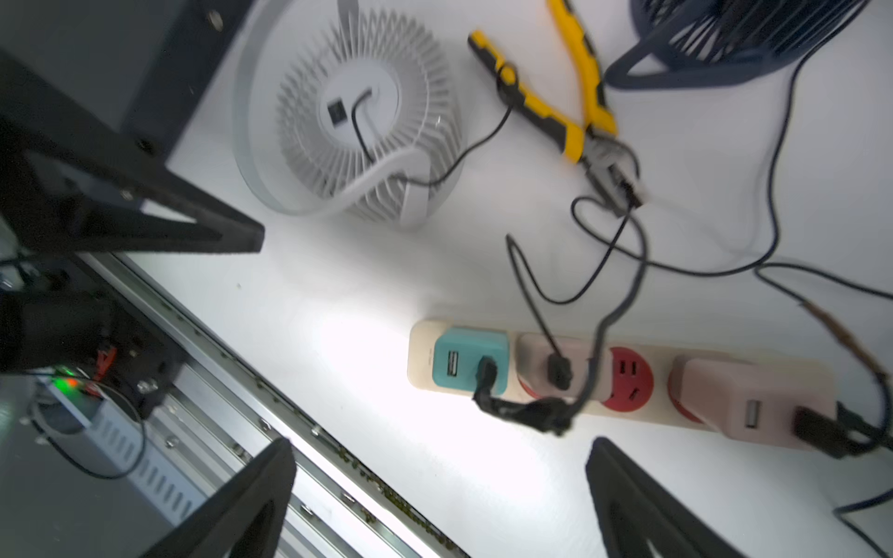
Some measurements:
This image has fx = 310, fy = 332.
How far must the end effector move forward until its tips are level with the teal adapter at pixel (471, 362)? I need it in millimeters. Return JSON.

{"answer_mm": 68}

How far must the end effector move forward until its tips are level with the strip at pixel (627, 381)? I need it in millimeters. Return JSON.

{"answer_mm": 83}

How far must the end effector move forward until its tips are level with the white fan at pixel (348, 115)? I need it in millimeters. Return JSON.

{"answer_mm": 163}

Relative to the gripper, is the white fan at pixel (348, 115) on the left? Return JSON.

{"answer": true}

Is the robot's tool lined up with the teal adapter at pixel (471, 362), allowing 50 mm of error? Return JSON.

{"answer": true}

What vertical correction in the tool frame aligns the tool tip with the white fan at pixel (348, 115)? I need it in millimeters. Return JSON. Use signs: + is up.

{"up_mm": 83}

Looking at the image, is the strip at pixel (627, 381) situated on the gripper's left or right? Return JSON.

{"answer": "right"}

